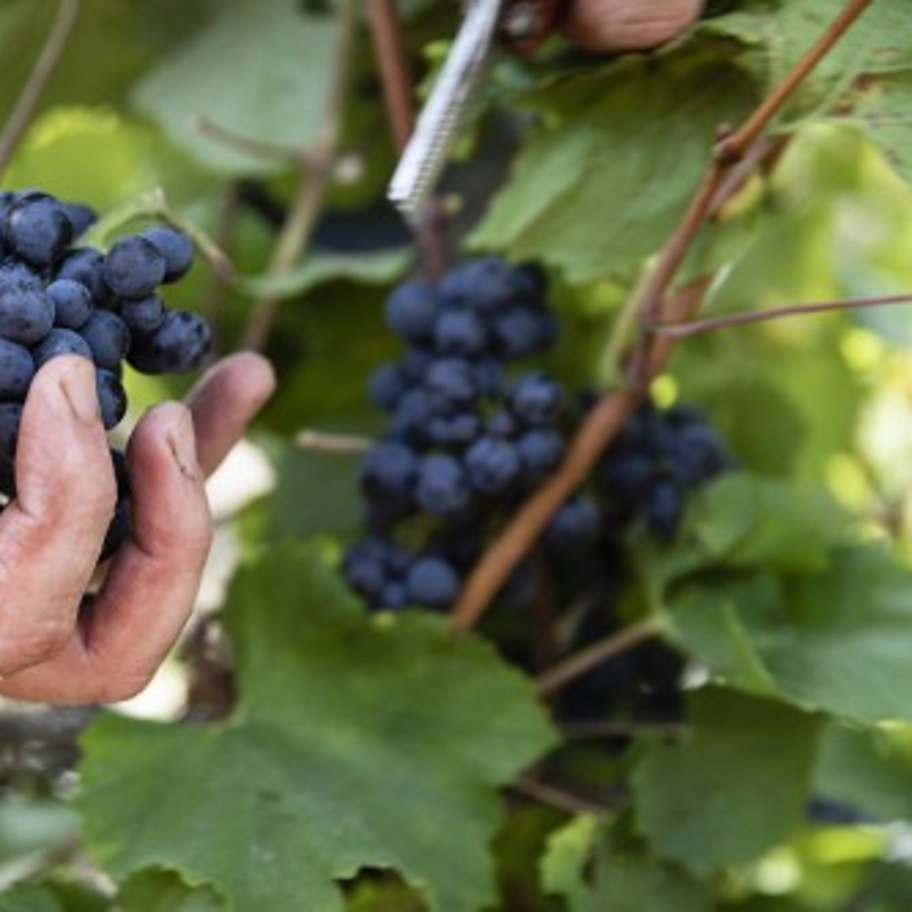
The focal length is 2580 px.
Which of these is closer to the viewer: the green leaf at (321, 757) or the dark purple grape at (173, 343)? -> The dark purple grape
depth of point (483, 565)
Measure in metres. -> 0.755 m
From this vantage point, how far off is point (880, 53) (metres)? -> 0.641 m
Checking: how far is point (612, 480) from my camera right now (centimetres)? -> 77.4 cm
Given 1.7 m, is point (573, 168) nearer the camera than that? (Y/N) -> Y
